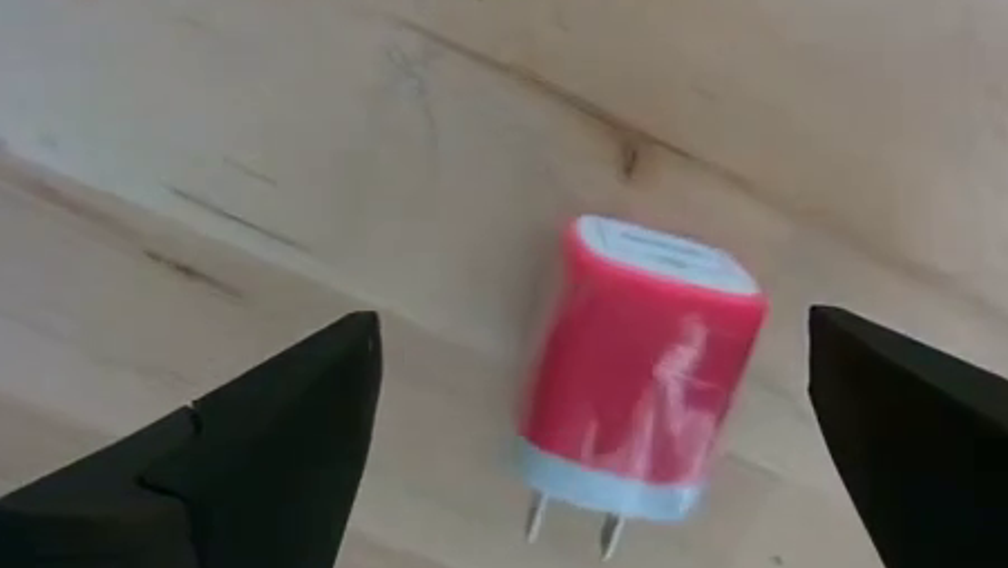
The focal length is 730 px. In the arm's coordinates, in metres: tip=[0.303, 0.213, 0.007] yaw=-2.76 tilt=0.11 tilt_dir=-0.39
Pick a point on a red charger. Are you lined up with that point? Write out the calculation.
Red charger: pixel (635, 376)
Going straight down, the gripper lands at: (613, 347)
Offset right in the image ~ 0.003 m
Offset up in the image ~ -0.001 m
Image right, in the arm's axes = (cos(yaw), sin(yaw)) = (cos(-2.76), sin(-2.76)) = (-0.928, -0.372)
Image up, in the arm's axes = (-sin(yaw), cos(yaw)) = (0.372, -0.928)
Move = offset right * image right + offset up * image up = 0.003 * (-0.928, -0.372) + (-0.001) * (0.372, -0.928) = (-0.003, 0.000) m
Target = tip + move = (0.303, 0.213) + (-0.003, 0.000) = (0.300, 0.213) m
Length of the move = sqrt((-0.003)**2 + 0.000**2) = 0.003 m
Lined up (within 0.02 m)? 0.003 < 0.02, so yes
